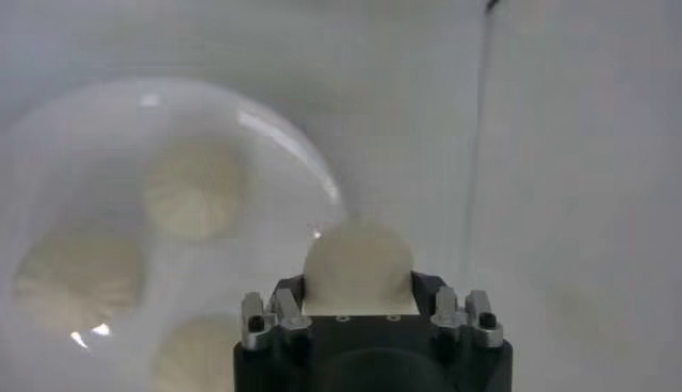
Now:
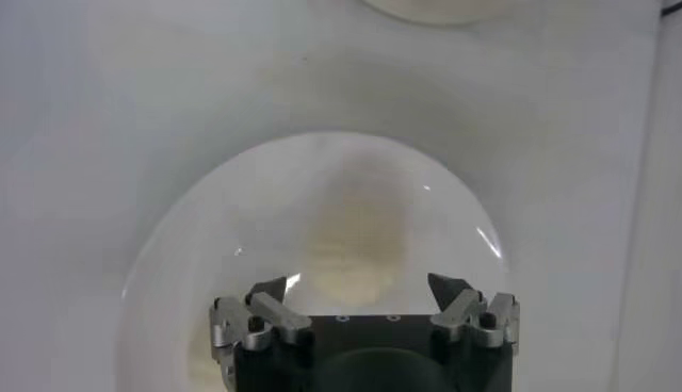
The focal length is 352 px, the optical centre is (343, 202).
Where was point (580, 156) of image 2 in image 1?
[439, 98]
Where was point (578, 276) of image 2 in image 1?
[443, 210]
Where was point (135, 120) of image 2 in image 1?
out of view
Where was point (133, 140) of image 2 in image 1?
out of view
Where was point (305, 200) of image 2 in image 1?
[149, 126]
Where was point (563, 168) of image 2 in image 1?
[423, 109]
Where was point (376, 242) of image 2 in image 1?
[230, 170]
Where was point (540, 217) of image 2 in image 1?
[403, 154]
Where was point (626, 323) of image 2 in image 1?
[491, 253]
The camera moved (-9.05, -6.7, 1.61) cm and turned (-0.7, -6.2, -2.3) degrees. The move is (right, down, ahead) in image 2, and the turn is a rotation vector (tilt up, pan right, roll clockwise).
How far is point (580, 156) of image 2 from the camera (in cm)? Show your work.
In image 1: (439, 98)
Lens distortion: small
Corrected for the turn = (439, 98) rotated by (0.7, 6.2, 2.3) degrees = (486, 94)
Shift in x = 486 - 580 = -94 px
Pixels from centre = 486 - 343 = 143 px
Depth = (focal length * move right - pixels from centre * move ahead) / shift = (352 * (-9.05) - 143 * 1.61) / (-94) = (-3185.6 - 230.23) / (-94) = -3415.83 / (-94) = 36.3 cm
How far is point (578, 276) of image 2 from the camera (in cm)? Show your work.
In image 1: (443, 210)
Lens distortion: small
Corrected for the turn = (443, 210) rotated by (0.7, 6.2, 2.3) degrees = (485, 211)
Shift in x = 485 - 578 = -93 px
Pixels from centre = 485 - 343 = 142 px
Depth = (focal length * move right - pixels from centre * move ahead) / shift = (352 * (-9.05) - 142 * 1.61) / (-93) = (-3185.6 - 228.62) / (-93) = -3414.22 / (-93) = 36.7 cm
